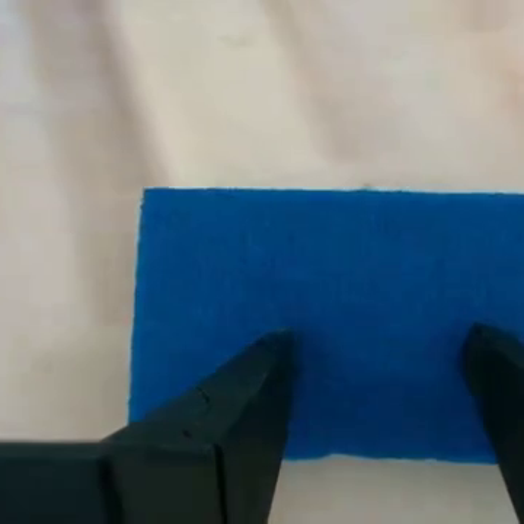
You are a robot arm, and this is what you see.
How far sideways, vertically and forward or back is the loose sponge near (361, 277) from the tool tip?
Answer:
0.004 m left, 0.017 m up, 0.001 m back
